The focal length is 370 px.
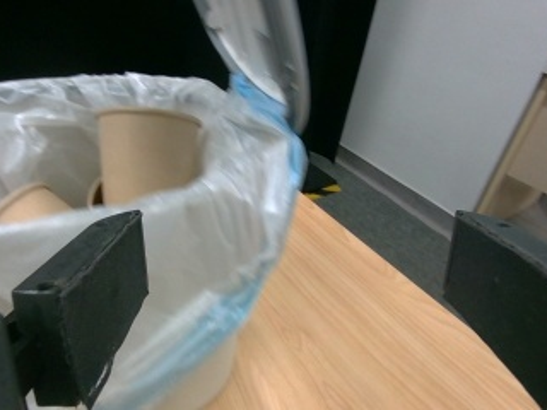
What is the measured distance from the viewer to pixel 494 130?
1.332m

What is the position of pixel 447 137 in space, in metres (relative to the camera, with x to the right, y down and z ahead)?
(0.678, -0.265, 1.467)

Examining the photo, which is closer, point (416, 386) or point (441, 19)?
point (416, 386)

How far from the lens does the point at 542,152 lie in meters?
1.269

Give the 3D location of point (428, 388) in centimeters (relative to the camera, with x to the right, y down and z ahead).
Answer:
(15.3, 18.2, 36.9)

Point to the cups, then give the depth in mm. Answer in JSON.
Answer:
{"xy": [146, 154], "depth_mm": 232}

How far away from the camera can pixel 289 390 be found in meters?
0.352

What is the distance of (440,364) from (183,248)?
0.335 metres

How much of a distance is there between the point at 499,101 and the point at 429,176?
0.394m

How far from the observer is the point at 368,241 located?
147.7 centimetres

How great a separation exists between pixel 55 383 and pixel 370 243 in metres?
1.474

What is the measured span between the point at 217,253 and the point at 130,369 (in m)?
0.076

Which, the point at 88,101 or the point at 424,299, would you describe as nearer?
the point at 88,101

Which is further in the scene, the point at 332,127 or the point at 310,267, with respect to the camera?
the point at 332,127

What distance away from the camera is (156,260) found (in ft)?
0.579

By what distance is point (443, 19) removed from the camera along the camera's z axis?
1335 mm

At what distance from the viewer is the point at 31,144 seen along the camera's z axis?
0.263m

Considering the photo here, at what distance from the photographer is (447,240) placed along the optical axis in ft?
5.046
